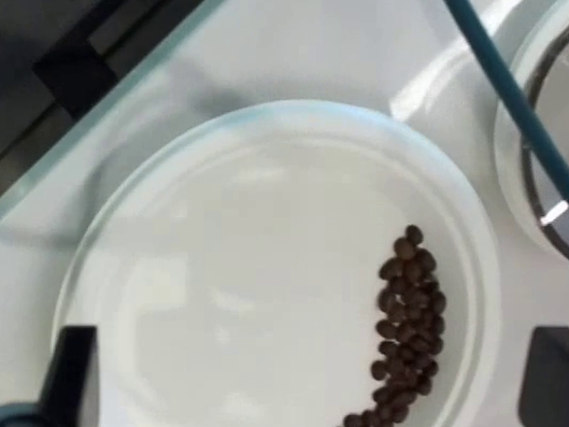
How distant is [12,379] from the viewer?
33.4cm

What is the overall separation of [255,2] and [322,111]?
2.13 inches

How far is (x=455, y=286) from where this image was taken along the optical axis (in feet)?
1.329

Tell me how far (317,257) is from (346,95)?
75 millimetres

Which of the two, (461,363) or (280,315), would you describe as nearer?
(280,315)

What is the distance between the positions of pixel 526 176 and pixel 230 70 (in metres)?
0.148

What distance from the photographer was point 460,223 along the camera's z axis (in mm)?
395

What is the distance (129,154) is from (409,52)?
0.136 m

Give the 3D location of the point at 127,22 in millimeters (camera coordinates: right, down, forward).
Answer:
(-88, -107, 444)

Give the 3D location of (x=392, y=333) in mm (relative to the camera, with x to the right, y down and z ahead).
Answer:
(52, 60, 399)

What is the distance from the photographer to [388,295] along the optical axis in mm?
395

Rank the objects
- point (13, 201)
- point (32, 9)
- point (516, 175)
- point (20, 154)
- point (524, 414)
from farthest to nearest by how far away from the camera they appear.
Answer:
point (32, 9) > point (20, 154) > point (516, 175) > point (13, 201) > point (524, 414)

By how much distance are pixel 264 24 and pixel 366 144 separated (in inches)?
2.72

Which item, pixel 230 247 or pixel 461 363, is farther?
pixel 461 363

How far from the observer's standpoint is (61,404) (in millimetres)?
122

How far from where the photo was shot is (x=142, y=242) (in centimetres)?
33.8

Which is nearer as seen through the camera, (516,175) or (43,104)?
(516,175)

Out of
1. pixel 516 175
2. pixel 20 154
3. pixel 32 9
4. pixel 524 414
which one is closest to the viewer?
pixel 524 414

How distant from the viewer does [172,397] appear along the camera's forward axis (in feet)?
1.194

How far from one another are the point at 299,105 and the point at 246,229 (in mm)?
60

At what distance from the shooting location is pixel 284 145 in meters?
0.350

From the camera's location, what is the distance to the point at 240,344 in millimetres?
373

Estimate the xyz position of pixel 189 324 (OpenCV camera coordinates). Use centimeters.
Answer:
(-4.4, 5.1, 36.1)
